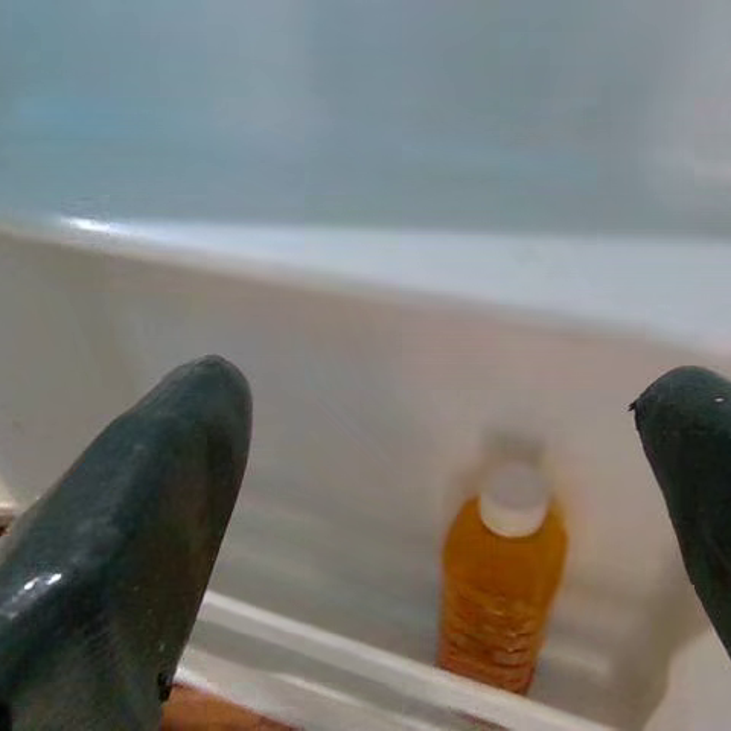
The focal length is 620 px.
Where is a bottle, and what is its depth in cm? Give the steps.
Pixel: (504, 549)
Endpoints: (443, 555), (557, 587)
Span in the image = sqrt((557 - 443)^2 + (587 - 555)^2) = 118 px
True span: about 5.5 cm
Distance from the camera = focal length * true span / span in the image = 620 * 5.5 / 118 = 28.9 cm
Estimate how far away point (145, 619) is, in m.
0.064
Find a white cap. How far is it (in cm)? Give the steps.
Pixel: (515, 495)
Endpoints: (480, 500), (549, 500)
Span in the image = 549 - 480 = 69 px
True span: about 3.0 cm
Distance from the camera = focal length * true span / span in the image = 620 * 3.0 / 69 = 27.0 cm
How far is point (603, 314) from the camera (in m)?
0.141
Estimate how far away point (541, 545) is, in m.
0.280
